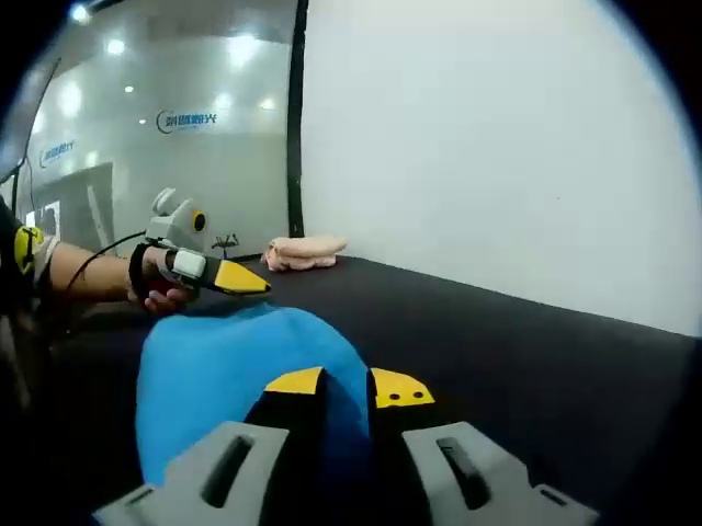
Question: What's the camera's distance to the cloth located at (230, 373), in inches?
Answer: Around 4.2 in.

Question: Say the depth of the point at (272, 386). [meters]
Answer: Around 0.086 m.

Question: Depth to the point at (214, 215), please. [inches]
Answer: Around 28.6 in.

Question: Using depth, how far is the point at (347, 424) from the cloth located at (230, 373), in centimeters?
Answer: Around 6.9 cm.

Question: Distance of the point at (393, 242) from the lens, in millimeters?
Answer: Around 528 mm.

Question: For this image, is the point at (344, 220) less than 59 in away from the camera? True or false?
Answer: True.

